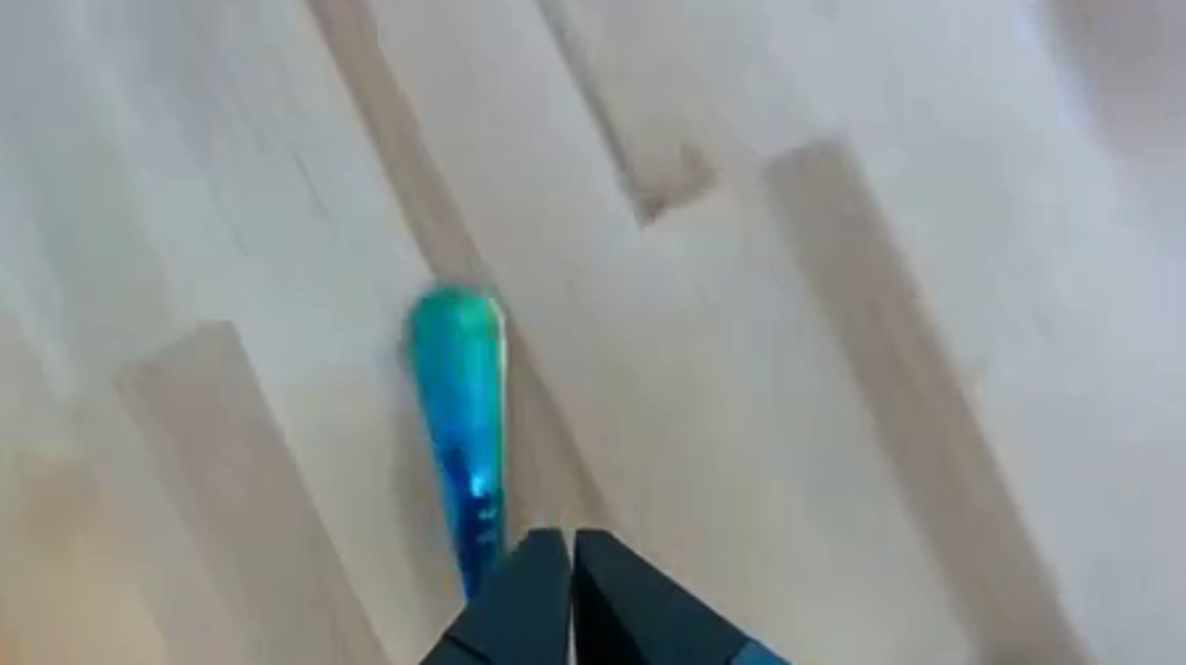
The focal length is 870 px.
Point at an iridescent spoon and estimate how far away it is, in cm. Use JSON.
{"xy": [458, 328], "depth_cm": 17.6}
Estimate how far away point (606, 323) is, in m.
0.177
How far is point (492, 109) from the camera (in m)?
0.177
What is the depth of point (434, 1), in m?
0.178
